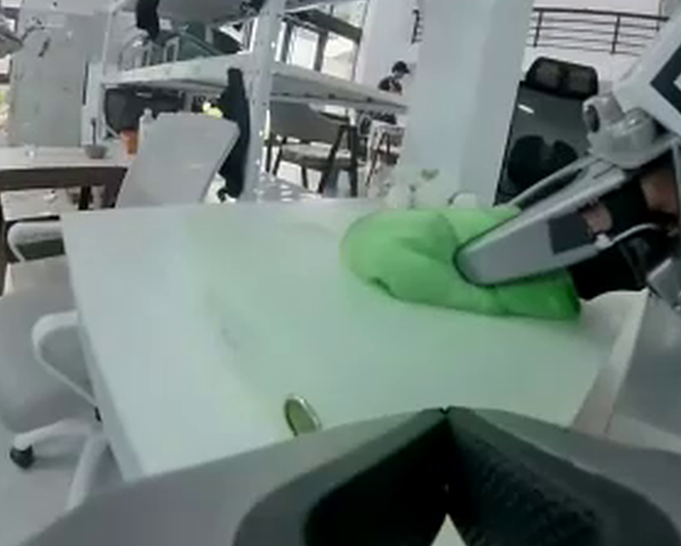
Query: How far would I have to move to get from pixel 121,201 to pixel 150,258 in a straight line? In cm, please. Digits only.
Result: 75.2
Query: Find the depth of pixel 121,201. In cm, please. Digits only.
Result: 98.2
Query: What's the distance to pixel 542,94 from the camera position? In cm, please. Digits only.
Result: 144.2
